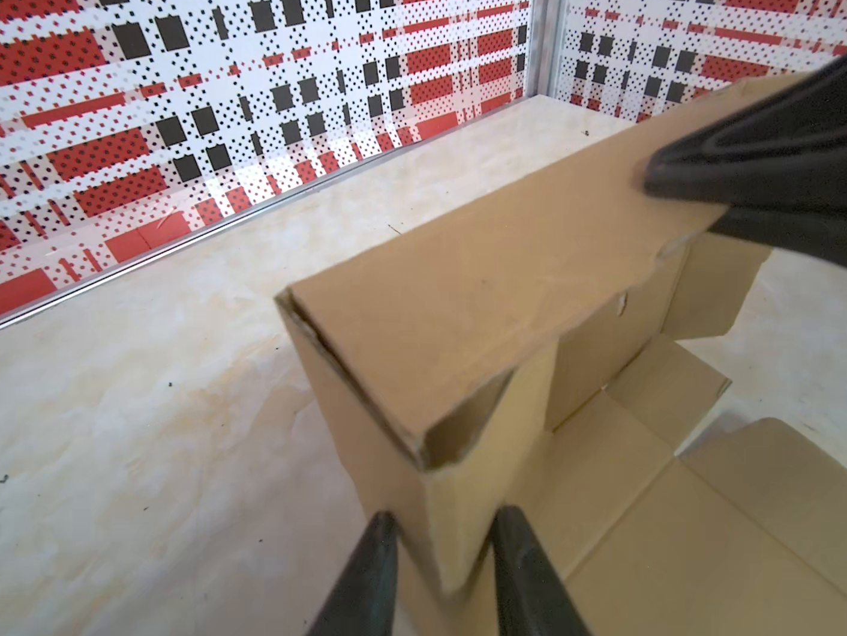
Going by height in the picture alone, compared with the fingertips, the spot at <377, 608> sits lower.
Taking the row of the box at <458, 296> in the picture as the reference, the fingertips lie below it.
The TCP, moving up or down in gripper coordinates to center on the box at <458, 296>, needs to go 53 mm up.
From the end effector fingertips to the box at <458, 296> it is 54 mm.
